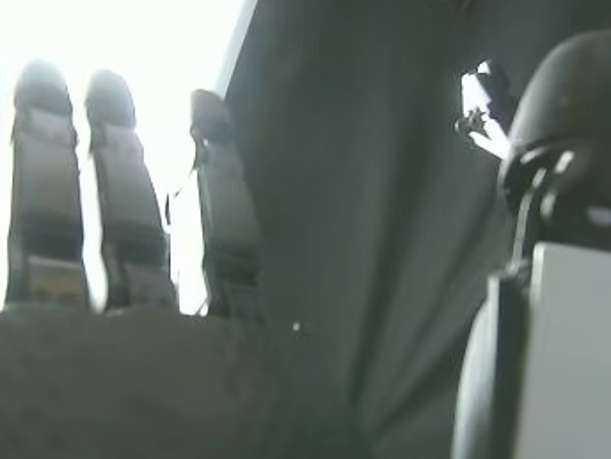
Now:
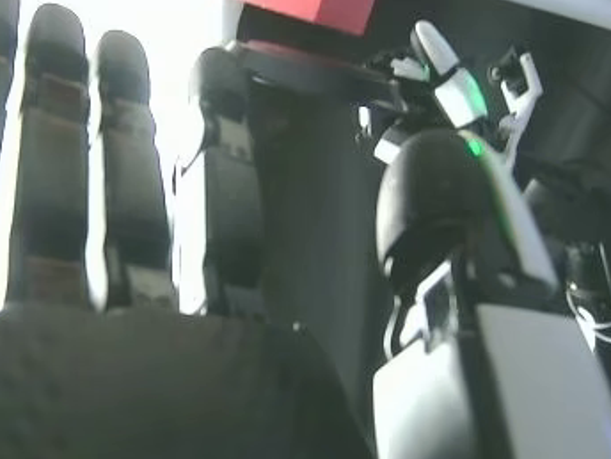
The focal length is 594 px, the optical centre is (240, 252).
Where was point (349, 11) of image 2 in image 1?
out of view
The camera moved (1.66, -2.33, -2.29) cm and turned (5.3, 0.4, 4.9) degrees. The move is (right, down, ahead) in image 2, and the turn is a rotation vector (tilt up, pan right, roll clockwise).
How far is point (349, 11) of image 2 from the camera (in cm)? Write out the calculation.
Same point in image 1: out of view, so can't triangulate
Estimated depth ≈ 50.7 cm
